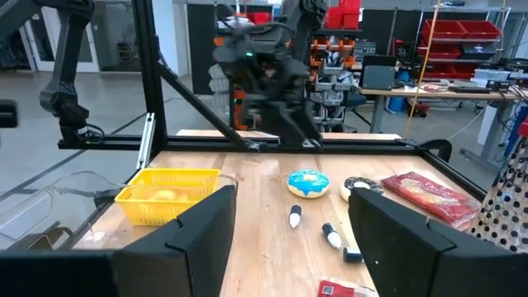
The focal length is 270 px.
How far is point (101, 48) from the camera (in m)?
4.911
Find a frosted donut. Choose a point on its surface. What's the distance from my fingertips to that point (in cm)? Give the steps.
Where the fingertips would meet: pixel (291, 194), depth ≈ 10.9 cm
Frosted donut: pixel (308, 182), depth ≈ 52.9 cm
Forward = object depth - fingertip depth = 52.9 - 10.9 = 42.0 cm
Right of the fingertips ≈ 7.6 cm
Down from the fingertips ≈ 4.8 cm
Distance = √(forward² + right² + down²) = √(42.0² + 7.6² + 4.8²) = 43.0 cm
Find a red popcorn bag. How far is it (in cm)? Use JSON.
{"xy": [454, 206], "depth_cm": 48.3}
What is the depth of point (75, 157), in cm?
254.8
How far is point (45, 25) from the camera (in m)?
4.575
